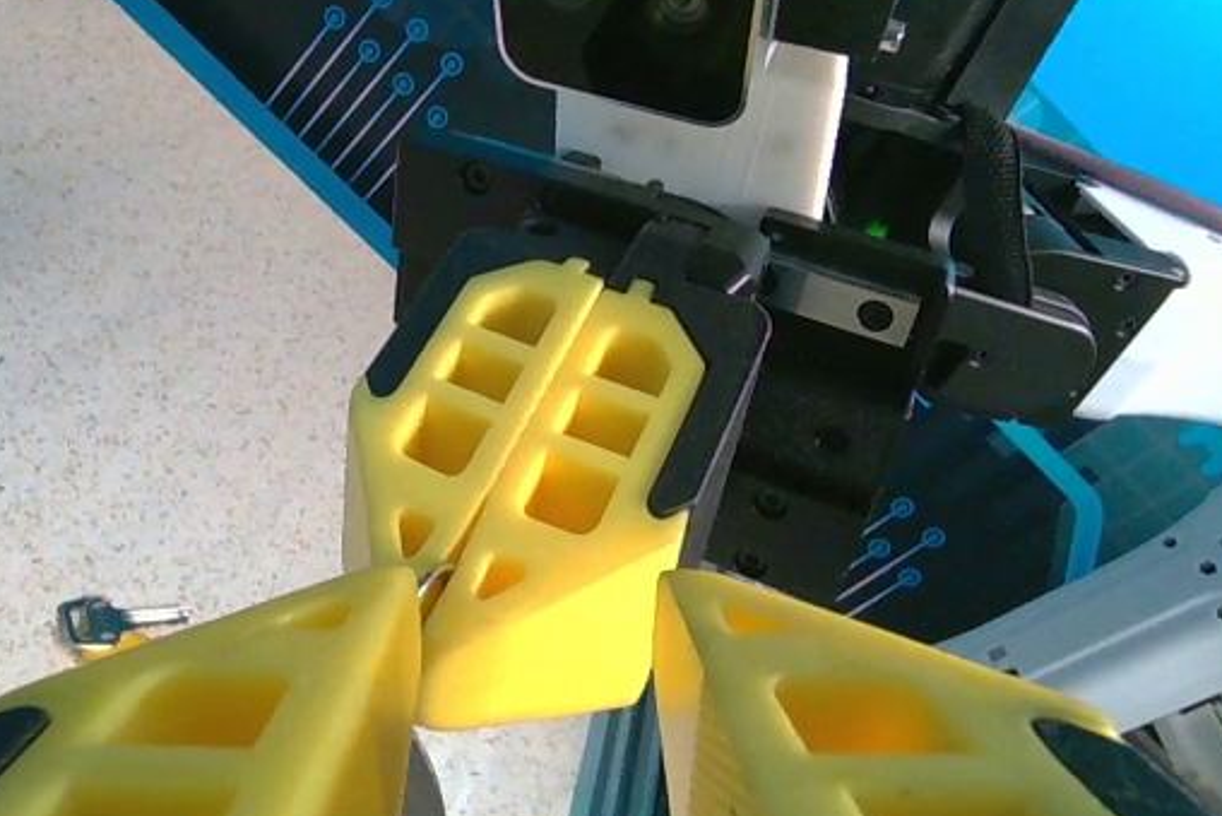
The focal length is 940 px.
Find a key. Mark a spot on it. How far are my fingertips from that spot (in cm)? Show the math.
Where the fingertips would meet: pixel (537, 617), depth ≈ 9.3 cm
Key: pixel (95, 624), depth ≈ 36.8 cm
Forward = object depth − fingertip depth = 36.8 − 9.3 = 27.5 cm
Right of the fingertips ≈ -17.1 cm
Down from the fingertips ≈ 10.5 cm
Distance = √(forward² + right² + down²) = √(27.5² + (-17.1)² + 10.5²) = 34.0 cm
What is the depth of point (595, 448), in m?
0.126
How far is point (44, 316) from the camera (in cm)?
45.9
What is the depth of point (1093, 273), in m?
0.245
